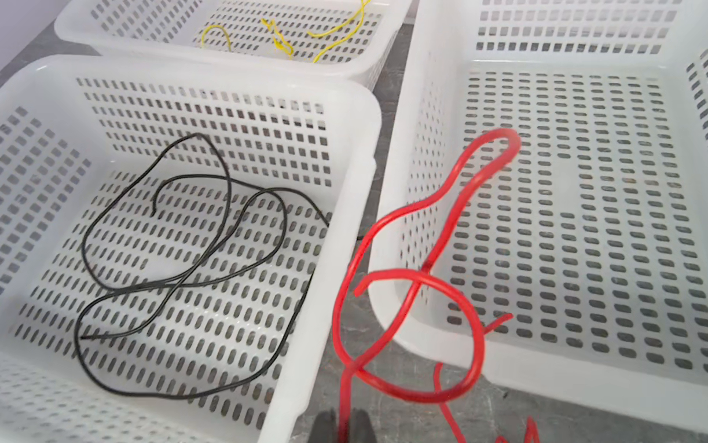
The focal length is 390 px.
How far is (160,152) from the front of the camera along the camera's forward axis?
0.381 metres

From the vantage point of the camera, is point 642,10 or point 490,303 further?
point 642,10

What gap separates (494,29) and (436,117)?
14.5 cm

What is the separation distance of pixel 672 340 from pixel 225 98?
35.9 cm

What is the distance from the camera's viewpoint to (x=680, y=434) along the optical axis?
24.8cm

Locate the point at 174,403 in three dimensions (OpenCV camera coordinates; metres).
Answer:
(-0.133, 0.126, 0.285)

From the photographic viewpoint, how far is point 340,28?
467 mm

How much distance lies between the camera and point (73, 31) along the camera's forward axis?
0.367 meters

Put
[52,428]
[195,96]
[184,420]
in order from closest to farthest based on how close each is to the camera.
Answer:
[52,428] → [184,420] → [195,96]

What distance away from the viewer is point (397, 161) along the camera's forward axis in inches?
9.48

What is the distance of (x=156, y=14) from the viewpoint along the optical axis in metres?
0.463

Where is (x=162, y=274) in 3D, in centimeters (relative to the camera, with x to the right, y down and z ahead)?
(-16.9, 4.3, 33.6)

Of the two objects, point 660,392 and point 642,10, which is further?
point 642,10

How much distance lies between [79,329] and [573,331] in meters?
0.388

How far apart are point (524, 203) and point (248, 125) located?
0.778 feet

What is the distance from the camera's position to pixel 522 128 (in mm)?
362

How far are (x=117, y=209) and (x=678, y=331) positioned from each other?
471 mm

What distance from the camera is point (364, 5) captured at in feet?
1.551

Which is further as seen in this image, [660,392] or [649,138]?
[649,138]

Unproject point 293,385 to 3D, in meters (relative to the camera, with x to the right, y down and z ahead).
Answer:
(-0.029, 0.072, 0.184)

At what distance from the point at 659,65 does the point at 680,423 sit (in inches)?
13.08

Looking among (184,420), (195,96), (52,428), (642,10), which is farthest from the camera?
(642,10)

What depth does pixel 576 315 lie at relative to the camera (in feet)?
0.936
